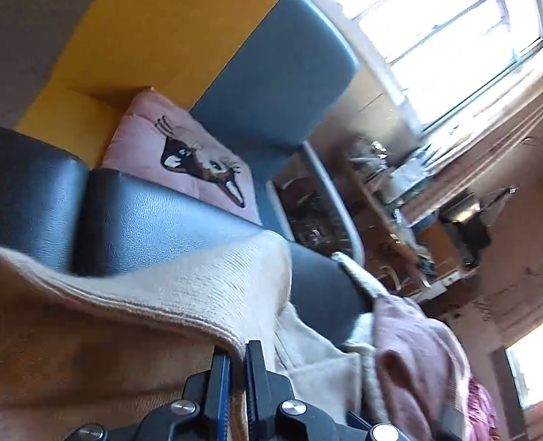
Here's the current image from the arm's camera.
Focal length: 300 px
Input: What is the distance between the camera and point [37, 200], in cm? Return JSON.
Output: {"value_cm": 17.4}
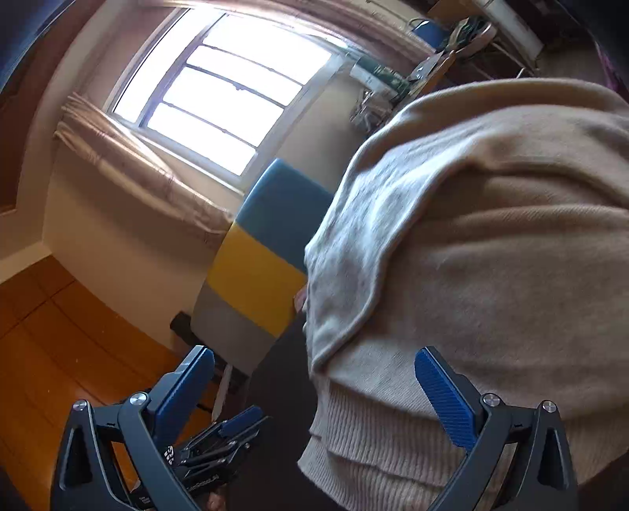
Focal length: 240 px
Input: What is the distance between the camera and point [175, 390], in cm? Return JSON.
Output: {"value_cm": 7.0}
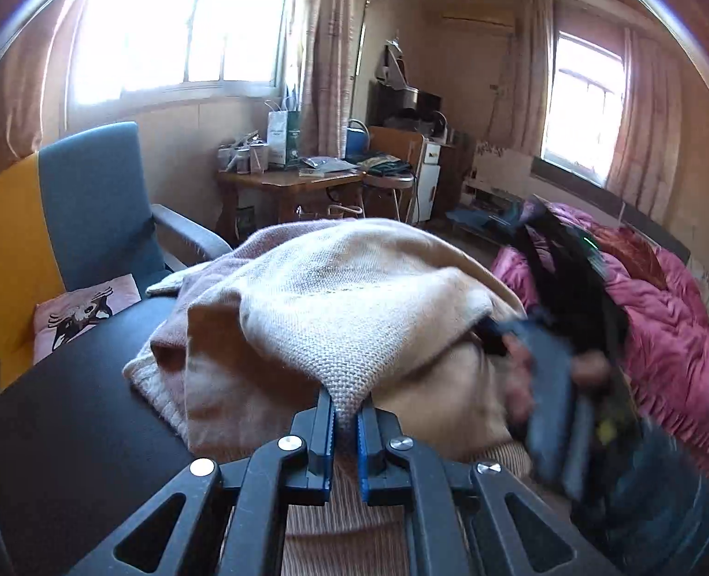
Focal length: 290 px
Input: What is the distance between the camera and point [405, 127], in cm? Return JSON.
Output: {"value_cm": 179.9}
